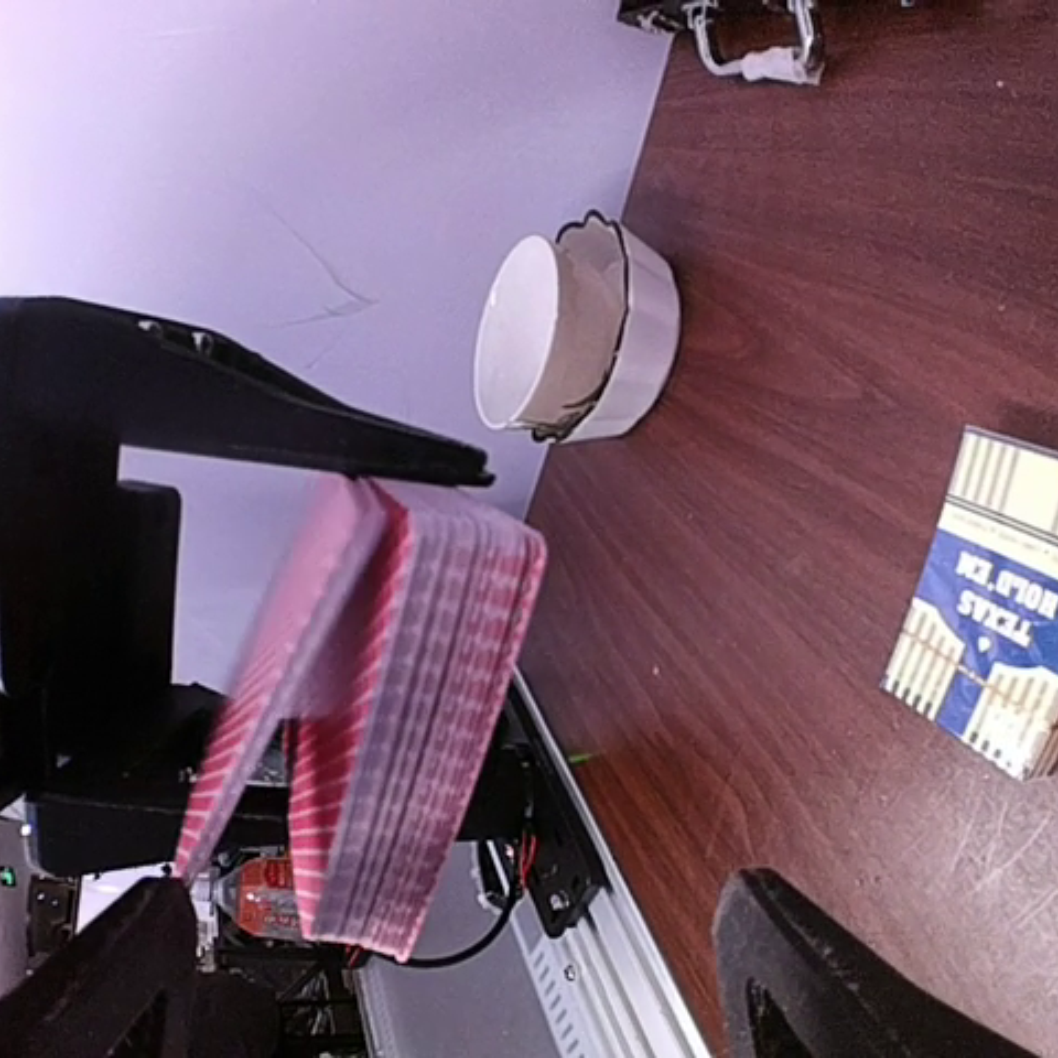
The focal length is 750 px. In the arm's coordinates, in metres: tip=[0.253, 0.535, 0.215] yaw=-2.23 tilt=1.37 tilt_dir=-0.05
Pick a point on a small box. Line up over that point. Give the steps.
Small box: at (1030, 567)
Going straight down, the gripper lands at: (457, 923)
Error right in the image: about 0.011 m
Error up in the image: about 0.073 m
Image right, in the arm's axes = (cos(yaw), sin(yaw)) = (cos(-2.23), sin(-2.23)) = (-0.612, -0.790)
Image up, in the arm's axes = (-sin(yaw), cos(yaw)) = (0.790, -0.612)
Move = error right * image right + error up * image up = 0.011 * (-0.612, -0.790) + 0.073 * (0.790, -0.612) = (0.051, -0.053) m
Target = tip + move = (0.253, 0.535) + (0.051, -0.053) = (0.304, 0.482) m
Distance to move = sqrt(0.051^2 + (-0.053)^2) = 0.074 m
Lined up to begin with (within 0.02 m)? 0.074 >= 0.02, so no
